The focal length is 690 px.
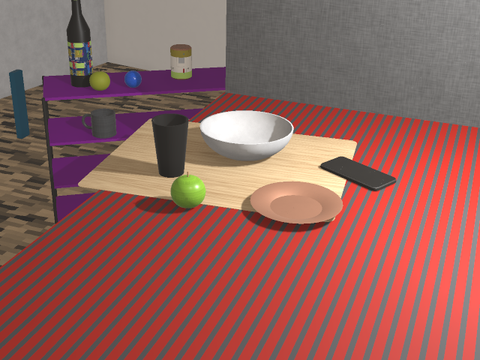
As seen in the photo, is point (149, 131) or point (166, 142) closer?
point (166, 142)

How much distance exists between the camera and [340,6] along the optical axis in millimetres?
1685

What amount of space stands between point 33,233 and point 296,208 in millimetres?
2042

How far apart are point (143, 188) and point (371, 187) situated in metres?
0.434

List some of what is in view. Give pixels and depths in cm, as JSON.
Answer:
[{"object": "phone", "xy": [358, 173], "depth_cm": 137.5}, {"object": "cup", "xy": [170, 143], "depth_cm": 132.0}]

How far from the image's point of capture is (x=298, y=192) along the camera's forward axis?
1296 millimetres

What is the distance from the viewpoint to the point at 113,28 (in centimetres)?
529.3

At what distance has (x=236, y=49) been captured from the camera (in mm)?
1826

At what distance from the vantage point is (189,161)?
143.1 centimetres

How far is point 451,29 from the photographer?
1.615 metres

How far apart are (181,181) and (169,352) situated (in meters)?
0.397

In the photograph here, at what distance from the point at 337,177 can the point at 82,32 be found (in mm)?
1219

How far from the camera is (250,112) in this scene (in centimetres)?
153.9

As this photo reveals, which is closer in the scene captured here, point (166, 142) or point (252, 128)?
point (166, 142)

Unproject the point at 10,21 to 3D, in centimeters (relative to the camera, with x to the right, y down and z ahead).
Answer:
(-150.1, -103.5, 452.1)

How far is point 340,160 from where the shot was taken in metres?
1.433

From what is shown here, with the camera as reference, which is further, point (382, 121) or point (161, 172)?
point (382, 121)

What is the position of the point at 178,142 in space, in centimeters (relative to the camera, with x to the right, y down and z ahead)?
(-11.8, -7.2, 132.3)
